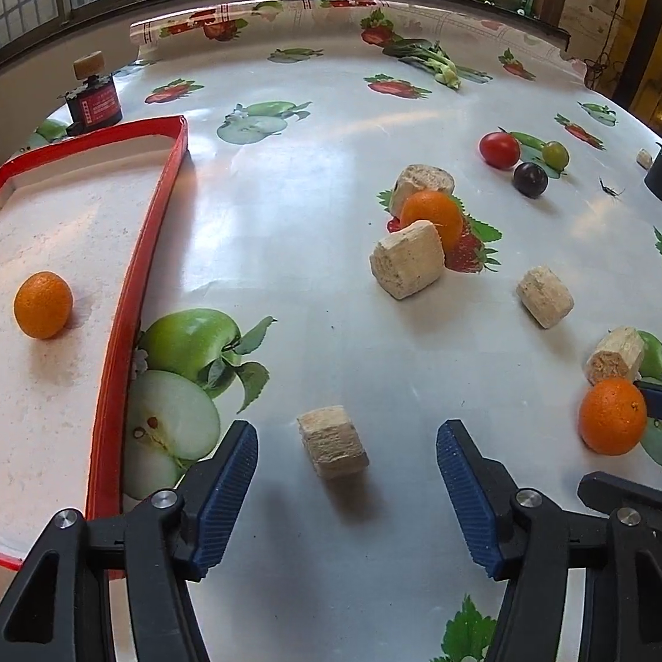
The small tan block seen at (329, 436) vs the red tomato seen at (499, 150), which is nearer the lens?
small tan block
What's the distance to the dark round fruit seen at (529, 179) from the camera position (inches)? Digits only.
9.1
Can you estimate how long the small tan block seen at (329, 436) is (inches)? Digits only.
1.0
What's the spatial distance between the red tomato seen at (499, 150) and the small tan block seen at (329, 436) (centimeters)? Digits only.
25.5
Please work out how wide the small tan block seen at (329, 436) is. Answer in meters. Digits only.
0.017
